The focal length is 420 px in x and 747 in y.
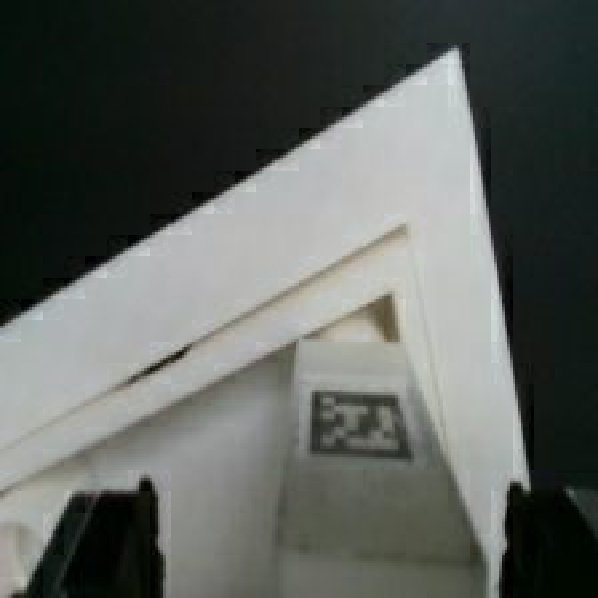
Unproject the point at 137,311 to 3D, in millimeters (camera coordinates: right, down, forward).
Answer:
(-47, 3, 121)

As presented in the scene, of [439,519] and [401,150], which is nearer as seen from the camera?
[439,519]

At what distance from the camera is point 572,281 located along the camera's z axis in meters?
0.138

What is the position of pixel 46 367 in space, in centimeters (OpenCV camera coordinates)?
(-7.6, 1.2, 12.5)

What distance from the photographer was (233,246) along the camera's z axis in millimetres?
116

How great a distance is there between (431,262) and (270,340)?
0.045m

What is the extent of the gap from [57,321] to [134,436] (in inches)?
1.63

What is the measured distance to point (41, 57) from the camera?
14.2 centimetres

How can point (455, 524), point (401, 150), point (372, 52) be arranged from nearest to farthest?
point (455, 524)
point (401, 150)
point (372, 52)

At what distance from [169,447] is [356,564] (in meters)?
0.107

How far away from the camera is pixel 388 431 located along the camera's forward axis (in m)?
0.087

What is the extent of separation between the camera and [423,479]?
76mm

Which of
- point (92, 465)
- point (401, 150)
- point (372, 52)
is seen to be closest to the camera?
point (401, 150)

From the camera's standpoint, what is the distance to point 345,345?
4.64 inches

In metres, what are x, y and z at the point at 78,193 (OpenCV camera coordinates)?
(-0.078, -0.020, 0.147)

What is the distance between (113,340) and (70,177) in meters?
0.047

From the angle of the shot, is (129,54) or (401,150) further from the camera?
(129,54)

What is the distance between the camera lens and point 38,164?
0.483 ft

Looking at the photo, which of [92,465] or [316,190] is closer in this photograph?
[316,190]

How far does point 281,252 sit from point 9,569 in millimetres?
137

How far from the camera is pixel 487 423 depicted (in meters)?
0.116

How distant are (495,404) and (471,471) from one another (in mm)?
13

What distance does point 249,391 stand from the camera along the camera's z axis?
0.149 m
